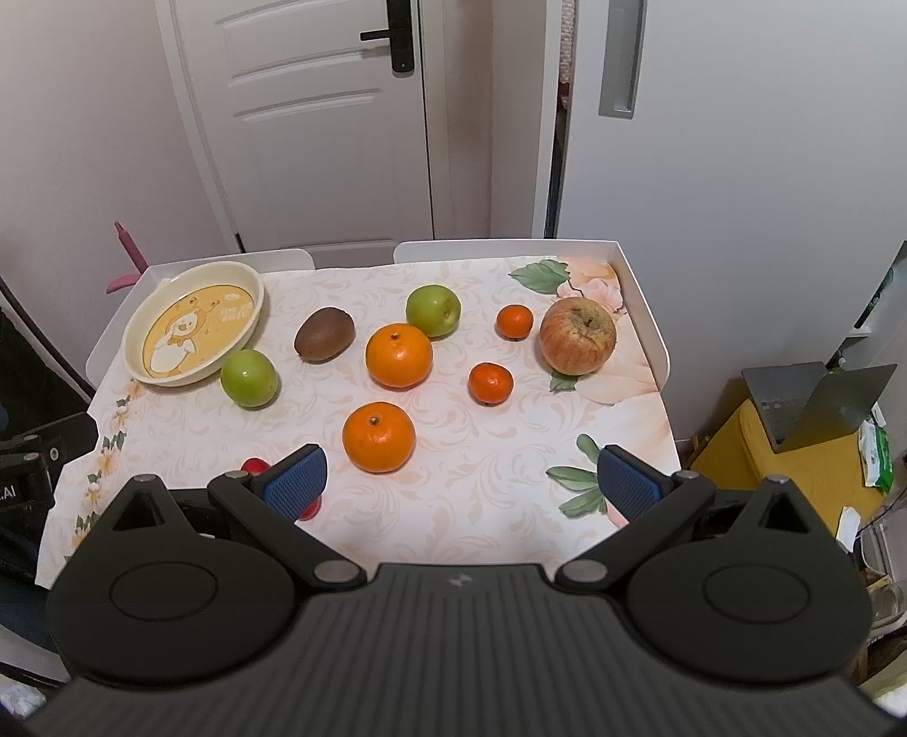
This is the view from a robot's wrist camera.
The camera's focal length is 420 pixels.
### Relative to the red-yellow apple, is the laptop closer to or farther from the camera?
farther

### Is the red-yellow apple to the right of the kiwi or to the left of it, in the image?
right

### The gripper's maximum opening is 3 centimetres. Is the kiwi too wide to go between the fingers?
Yep

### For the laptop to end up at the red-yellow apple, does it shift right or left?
left

